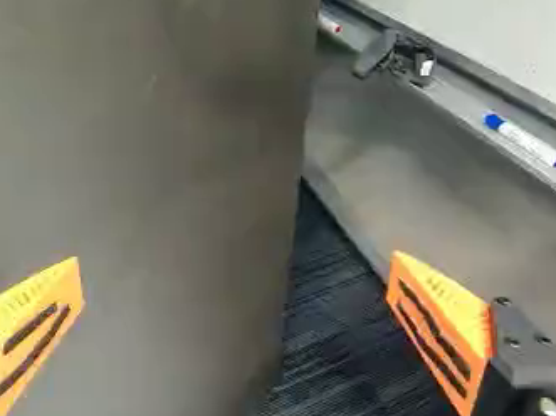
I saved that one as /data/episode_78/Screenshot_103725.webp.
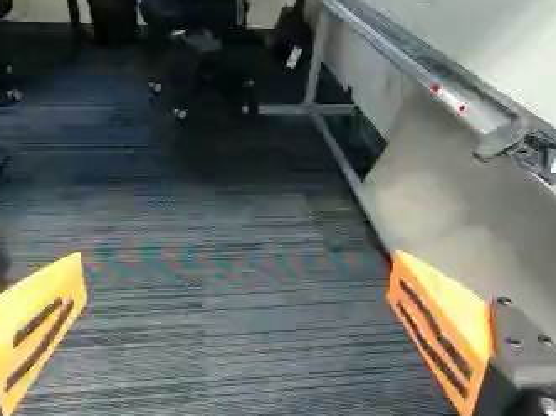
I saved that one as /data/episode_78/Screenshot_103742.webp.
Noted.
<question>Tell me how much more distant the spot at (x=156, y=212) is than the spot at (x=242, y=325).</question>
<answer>295 mm</answer>
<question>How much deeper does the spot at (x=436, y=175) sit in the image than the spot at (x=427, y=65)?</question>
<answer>242 mm</answer>
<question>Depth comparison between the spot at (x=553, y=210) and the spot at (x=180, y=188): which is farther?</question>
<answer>The spot at (x=180, y=188)</answer>
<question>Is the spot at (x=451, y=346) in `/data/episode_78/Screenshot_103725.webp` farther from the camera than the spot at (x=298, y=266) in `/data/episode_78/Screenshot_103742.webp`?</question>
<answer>No</answer>
